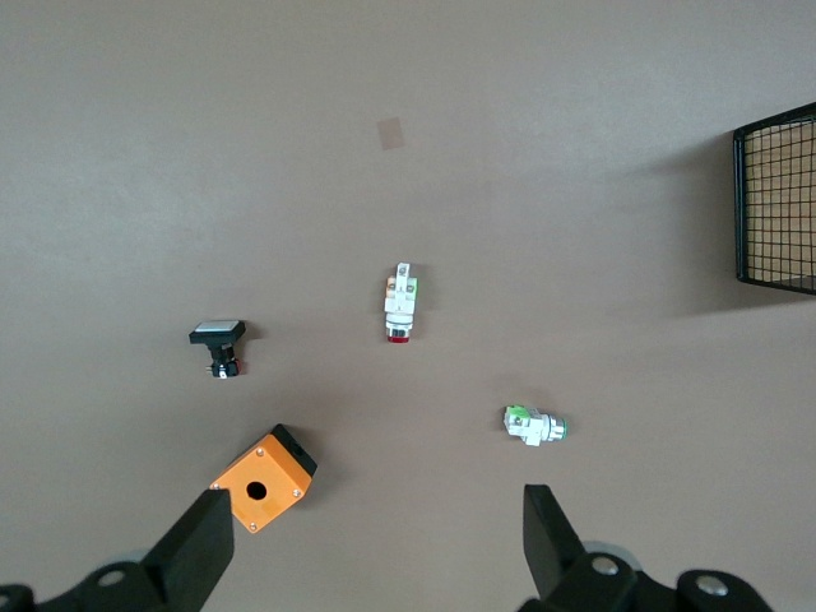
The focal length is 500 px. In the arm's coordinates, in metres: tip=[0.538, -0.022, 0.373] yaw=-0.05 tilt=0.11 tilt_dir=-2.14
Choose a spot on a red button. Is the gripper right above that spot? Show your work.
Red button: at (400, 305)
Going straight down, the gripper lands at: (421, 304)
Offset right in the image ≈ -0.019 m
Offset up in the image ≈ 0.006 m
Image right, in the arm's axes = (cos(yaw), sin(yaw)) = (cos(-0.05), sin(-0.05)) = (0.999, -0.050)
Image up, in the arm's axes = (-sin(yaw), cos(yaw)) = (0.050, 0.999)
Move = offset right * image right + offset up * image up = -0.019 * (0.999, -0.050) + 0.006 * (0.050, 0.999) = (-0.019, 0.007) m
Target = tip + move = (0.538, -0.022) + (-0.019, 0.007) = (0.519, -0.015) m
Length of the move = sqrt((-0.019)^2 + 0.007^2) = 0.02025 m
Lined up (within 0.02 m)? 0.02025 >= 0.02, so no
